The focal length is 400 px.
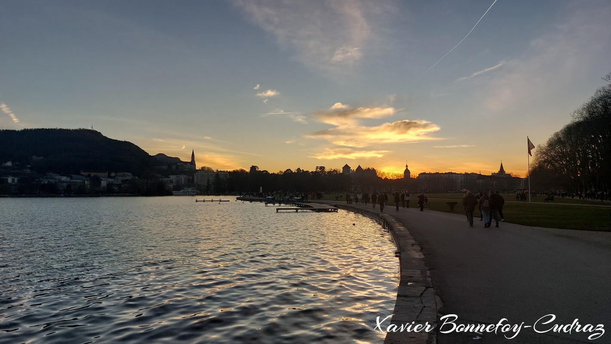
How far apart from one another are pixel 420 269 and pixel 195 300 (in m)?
5.17

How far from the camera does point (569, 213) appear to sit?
2895 cm

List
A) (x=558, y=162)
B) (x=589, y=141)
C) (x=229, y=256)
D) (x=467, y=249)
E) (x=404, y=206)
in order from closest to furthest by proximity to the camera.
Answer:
(x=467, y=249)
(x=229, y=256)
(x=404, y=206)
(x=589, y=141)
(x=558, y=162)

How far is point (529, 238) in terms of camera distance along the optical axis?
1494cm

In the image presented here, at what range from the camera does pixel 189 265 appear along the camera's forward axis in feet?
44.8

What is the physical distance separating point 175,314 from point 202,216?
37484 mm

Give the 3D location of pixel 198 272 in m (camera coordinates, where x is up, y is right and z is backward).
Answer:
(-3.09, -3.29, -12.27)

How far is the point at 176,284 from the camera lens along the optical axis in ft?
35.6

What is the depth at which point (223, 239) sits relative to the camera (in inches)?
827

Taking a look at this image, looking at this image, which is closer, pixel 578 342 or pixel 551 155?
pixel 578 342

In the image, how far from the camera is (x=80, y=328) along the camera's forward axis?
24.5ft

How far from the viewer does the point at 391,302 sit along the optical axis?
8.39 m

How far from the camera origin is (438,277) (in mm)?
8461

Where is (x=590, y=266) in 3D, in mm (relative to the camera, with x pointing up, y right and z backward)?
(-2204, 6647, -9352)

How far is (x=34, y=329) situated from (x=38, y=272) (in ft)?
21.2

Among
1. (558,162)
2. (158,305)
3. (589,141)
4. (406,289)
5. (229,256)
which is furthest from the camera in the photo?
(558,162)

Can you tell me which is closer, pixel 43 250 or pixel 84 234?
pixel 43 250

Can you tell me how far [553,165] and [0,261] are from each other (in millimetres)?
87915

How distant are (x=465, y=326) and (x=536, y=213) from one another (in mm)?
28928

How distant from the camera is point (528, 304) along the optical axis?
6.37 meters

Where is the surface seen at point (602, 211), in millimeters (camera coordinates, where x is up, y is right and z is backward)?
(-3087, 23313, -31422)

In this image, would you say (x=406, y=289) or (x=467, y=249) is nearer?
(x=406, y=289)

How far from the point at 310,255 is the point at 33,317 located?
8.96 meters
